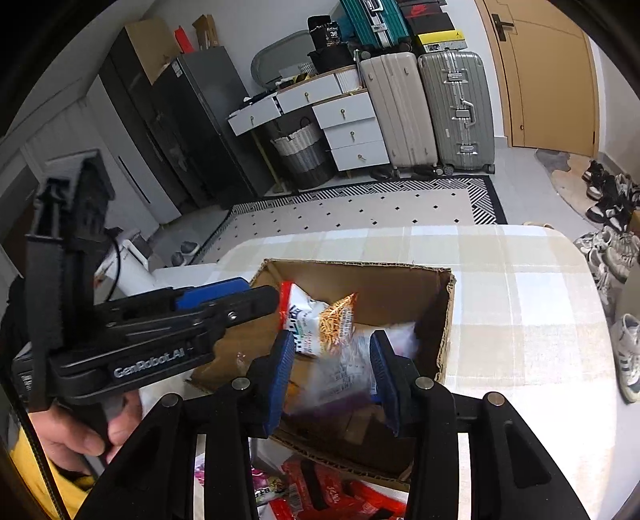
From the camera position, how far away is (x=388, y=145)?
1.39 m

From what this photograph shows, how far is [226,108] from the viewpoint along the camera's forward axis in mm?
1539

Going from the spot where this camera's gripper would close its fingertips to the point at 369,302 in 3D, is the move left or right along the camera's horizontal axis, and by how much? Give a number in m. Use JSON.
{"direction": "right", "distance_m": 0.039}

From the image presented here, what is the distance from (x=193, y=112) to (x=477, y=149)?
2.12 m

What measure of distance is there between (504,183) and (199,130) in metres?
2.33

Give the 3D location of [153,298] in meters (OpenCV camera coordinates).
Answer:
(-0.130, 0.016, 0.146)

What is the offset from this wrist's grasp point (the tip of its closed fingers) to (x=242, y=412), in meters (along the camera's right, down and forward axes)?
(-0.030, 0.008, -0.061)

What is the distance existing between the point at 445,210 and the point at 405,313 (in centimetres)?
117.1

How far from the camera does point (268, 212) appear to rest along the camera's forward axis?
1.85 m

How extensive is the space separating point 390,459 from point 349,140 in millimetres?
1661

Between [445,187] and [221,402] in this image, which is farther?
[445,187]

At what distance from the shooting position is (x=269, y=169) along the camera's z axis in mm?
2000

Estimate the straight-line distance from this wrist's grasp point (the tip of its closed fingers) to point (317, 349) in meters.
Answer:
0.14

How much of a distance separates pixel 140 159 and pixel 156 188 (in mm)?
476

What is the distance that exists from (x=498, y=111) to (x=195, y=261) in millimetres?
2738

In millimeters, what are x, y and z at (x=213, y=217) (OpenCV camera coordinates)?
(-1191, -603, 2255)

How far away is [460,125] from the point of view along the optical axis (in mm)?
1095

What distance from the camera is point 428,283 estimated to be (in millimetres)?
205

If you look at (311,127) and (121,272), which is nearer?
(121,272)

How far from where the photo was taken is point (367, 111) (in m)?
1.24

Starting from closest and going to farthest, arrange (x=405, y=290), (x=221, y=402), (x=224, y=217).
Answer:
(x=221, y=402) < (x=405, y=290) < (x=224, y=217)

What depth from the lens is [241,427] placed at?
0.06 metres

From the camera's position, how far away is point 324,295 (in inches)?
10.93

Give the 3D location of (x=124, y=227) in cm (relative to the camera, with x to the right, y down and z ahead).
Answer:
(-290.8, -68.5, 250.9)

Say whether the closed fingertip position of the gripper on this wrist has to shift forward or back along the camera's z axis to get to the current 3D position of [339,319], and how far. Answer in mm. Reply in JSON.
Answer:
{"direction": "forward", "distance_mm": 124}

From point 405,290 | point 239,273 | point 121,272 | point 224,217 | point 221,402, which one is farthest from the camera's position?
point 224,217

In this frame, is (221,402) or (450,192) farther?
(450,192)
